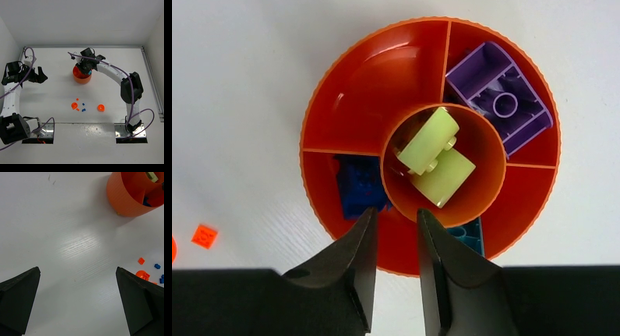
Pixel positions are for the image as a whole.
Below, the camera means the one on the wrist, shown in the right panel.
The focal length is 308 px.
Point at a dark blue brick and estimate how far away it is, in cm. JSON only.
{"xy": [356, 185], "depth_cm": 21.1}
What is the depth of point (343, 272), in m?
0.07
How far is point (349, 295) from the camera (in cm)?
7.0
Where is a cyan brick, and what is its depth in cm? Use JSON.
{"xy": [467, 232], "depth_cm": 18.5}
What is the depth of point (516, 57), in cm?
16.6
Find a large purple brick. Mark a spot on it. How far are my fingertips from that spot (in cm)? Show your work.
Where the fingertips would meet: at (396, 214), depth ~ 14.9 cm
Large purple brick: at (500, 98), depth ~ 16.7 cm
Ahead = object depth - fingertip depth = 16.7 - 14.9 = 1.8 cm
Right of the fingertips ~ 5.6 cm
Down from the fingertips ~ -6.0 cm
Total distance = sqrt(ahead**2 + right**2 + down**2) = sqrt(1.8**2 + 5.6**2 + (-6.0)**2) = 8.4 cm
